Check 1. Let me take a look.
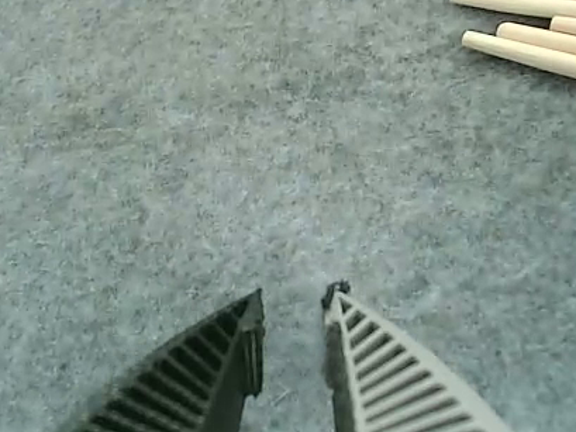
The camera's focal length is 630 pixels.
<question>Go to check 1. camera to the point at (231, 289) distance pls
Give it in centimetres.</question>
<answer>around 18.2 centimeters</answer>
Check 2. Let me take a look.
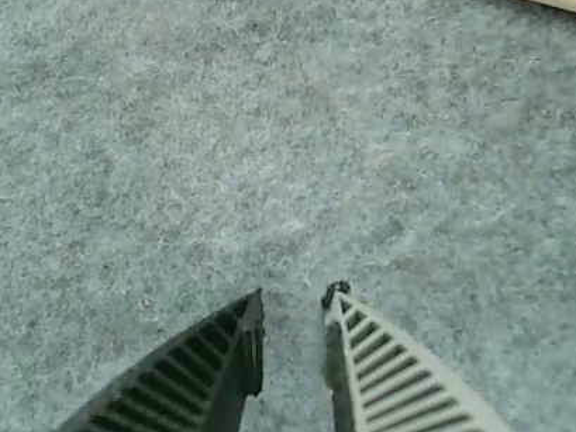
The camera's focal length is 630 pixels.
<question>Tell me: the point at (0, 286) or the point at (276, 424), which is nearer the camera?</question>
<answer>the point at (276, 424)</answer>
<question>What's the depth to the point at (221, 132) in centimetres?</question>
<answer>around 18.5 centimeters</answer>
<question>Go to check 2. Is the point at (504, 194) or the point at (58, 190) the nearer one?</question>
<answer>the point at (504, 194)</answer>
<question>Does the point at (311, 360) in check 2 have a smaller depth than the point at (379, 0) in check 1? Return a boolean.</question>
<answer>true</answer>
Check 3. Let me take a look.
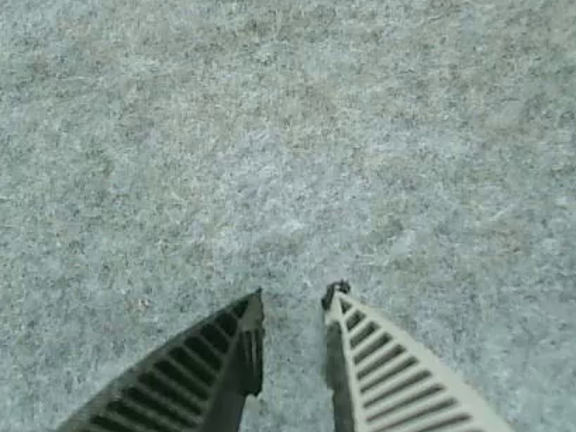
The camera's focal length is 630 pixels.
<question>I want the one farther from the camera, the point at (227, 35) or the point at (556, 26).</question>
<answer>the point at (227, 35)</answer>
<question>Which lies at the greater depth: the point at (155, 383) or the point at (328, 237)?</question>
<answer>the point at (328, 237)</answer>
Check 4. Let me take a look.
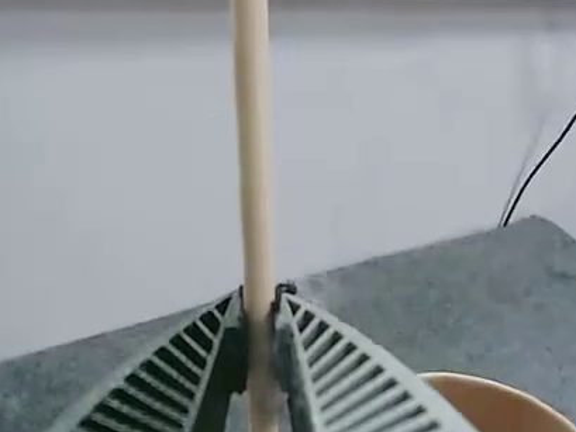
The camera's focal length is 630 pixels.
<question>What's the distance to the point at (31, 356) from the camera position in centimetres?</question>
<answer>around 42.5 centimeters</answer>
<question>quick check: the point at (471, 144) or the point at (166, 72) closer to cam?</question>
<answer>the point at (166, 72)</answer>
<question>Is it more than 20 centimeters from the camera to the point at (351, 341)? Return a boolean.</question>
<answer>false</answer>
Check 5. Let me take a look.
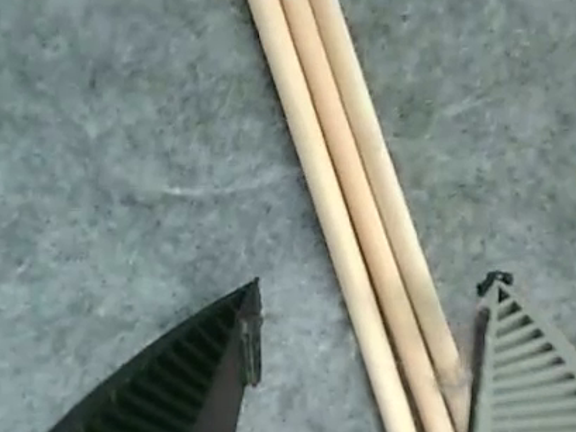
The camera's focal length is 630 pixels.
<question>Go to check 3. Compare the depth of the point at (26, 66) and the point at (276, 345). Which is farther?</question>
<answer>the point at (26, 66)</answer>
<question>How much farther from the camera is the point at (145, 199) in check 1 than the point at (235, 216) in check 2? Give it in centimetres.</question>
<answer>2.9 centimeters</answer>
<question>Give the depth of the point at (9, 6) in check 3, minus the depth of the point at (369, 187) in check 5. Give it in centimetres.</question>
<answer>9.8 centimeters</answer>
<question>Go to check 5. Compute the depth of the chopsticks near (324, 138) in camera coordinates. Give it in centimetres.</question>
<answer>around 12.9 centimeters</answer>
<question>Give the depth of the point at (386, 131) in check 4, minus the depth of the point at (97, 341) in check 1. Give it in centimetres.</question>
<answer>31.6 centimeters</answer>
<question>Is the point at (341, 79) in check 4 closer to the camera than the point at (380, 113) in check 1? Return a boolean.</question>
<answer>false</answer>
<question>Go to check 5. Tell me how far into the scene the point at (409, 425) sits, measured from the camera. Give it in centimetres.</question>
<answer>around 13.5 centimeters</answer>
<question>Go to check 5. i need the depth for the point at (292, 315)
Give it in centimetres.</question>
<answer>around 13.1 centimeters</answer>
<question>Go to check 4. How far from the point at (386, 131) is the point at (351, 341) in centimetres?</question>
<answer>around 41.3 centimeters</answer>
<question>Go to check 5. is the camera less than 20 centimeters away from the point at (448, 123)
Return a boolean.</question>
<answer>true</answer>
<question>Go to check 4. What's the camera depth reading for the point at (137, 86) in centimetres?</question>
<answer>around 37.7 centimeters</answer>
